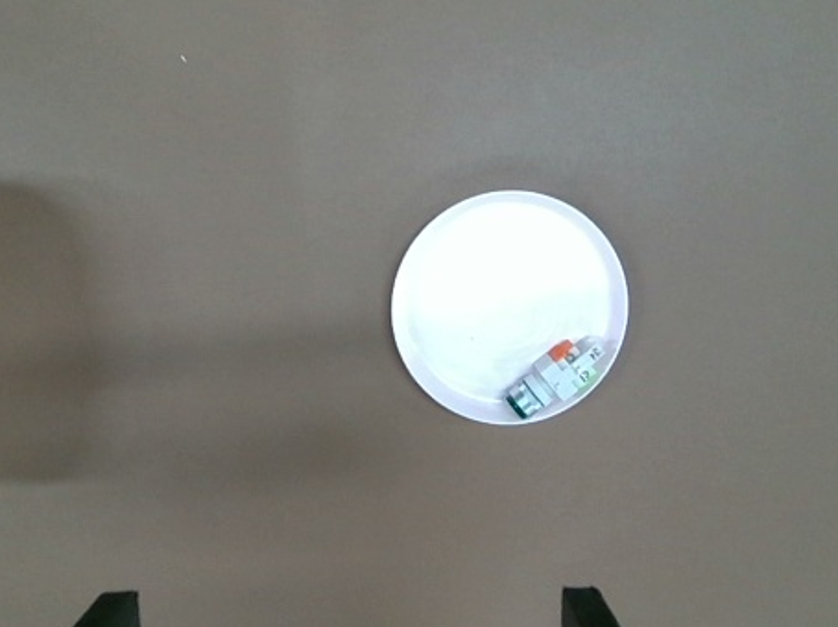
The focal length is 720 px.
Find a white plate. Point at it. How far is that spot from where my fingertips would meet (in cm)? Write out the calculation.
Where the fingertips would meet: at (352, 602), depth: about 16.4 cm
White plate: at (512, 273), depth: about 56.7 cm
Ahead = object depth - fingertip depth = 56.7 - 16.4 = 40.3 cm
Right of the fingertips: about 10.0 cm
Down from the fingertips: about -11.4 cm
Total distance = sqrt(ahead^2 + right^2 + down^2) = sqrt(40.3^2 + 10.0^2 + (-11.4)^2) = 43.1 cm
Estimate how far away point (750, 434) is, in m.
0.59
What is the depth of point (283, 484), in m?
0.61
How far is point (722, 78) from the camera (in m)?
0.54
